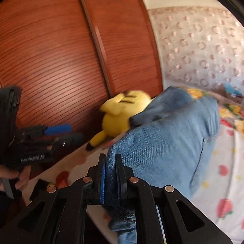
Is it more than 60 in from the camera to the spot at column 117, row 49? No.
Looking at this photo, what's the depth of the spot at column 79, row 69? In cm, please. 62.2 cm from the camera.
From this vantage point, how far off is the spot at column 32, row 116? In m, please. Approximately 0.508 m.
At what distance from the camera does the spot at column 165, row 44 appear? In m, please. 1.579 m, roughly.
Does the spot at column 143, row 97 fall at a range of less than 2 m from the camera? Yes.
